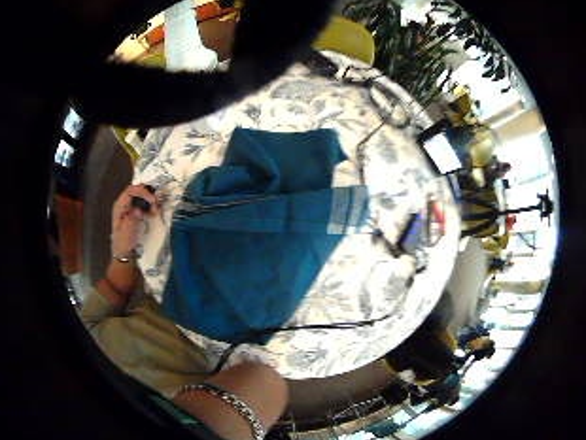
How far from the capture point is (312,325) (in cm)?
22.0

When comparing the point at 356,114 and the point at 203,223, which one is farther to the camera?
the point at 356,114

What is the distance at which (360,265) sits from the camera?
0.772 ft

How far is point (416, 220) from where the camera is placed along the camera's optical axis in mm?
237

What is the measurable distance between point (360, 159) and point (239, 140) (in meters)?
0.218

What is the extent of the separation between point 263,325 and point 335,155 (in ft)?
0.968

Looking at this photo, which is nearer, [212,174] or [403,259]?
[212,174]

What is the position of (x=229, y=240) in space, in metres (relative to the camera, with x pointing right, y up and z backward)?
(-0.083, -0.028, -0.179)

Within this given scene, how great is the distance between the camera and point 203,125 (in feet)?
0.680

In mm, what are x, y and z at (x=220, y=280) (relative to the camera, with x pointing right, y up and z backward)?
(-103, -86, -181)

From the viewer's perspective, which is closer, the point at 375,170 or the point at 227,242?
the point at 227,242

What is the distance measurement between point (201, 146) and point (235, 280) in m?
0.227

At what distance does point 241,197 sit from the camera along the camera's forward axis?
6.64 inches

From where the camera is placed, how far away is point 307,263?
19.7 cm

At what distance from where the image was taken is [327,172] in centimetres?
20.3

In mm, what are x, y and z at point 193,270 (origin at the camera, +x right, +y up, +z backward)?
(-144, -76, -177)

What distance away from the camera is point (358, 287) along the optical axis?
0.233m

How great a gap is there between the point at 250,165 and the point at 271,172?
0.033 metres

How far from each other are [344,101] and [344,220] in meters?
0.282

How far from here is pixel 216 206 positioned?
6.44 inches

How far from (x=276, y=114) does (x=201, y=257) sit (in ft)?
0.903
